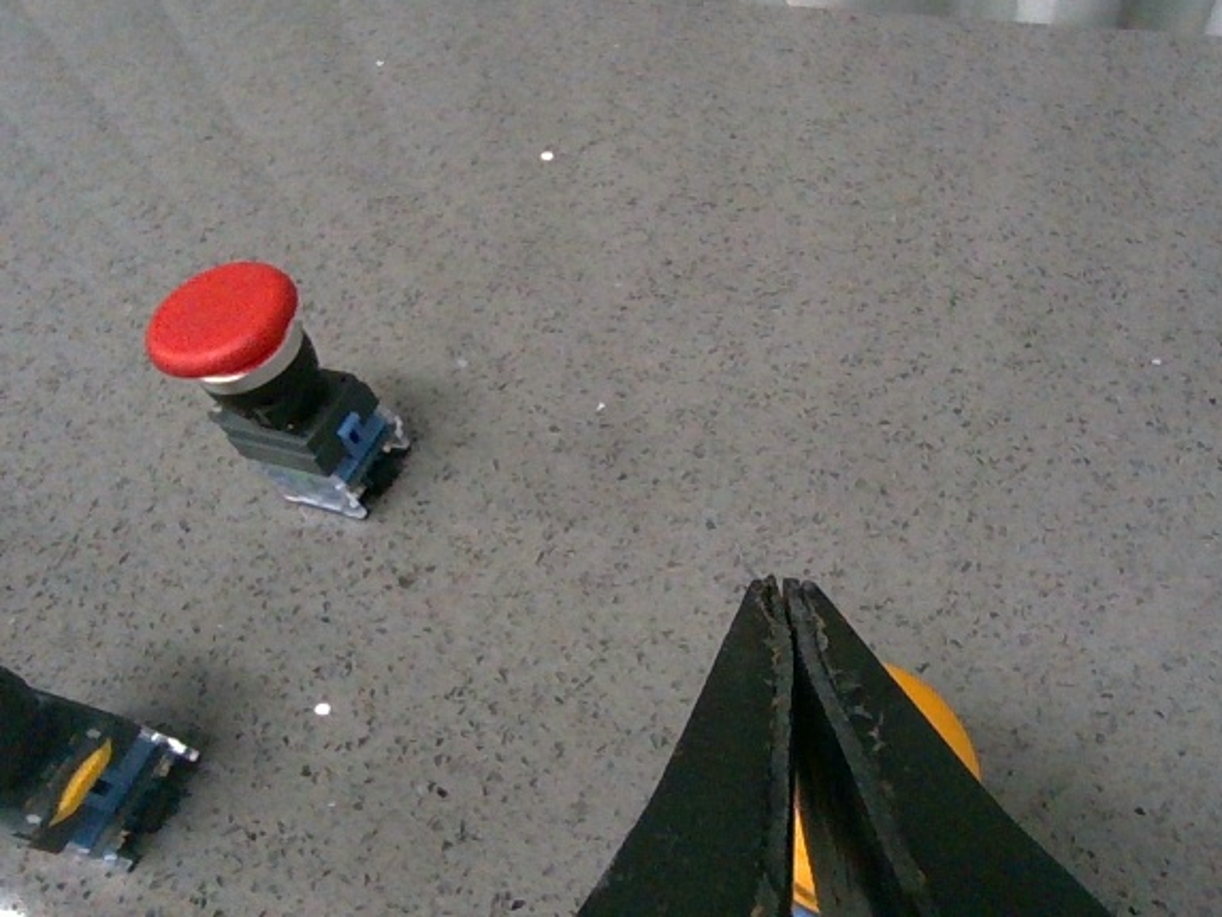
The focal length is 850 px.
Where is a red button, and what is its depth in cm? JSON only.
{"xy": [220, 325], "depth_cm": 21.6}
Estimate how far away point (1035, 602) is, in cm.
22.3
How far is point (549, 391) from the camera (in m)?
0.290
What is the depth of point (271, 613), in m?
0.251
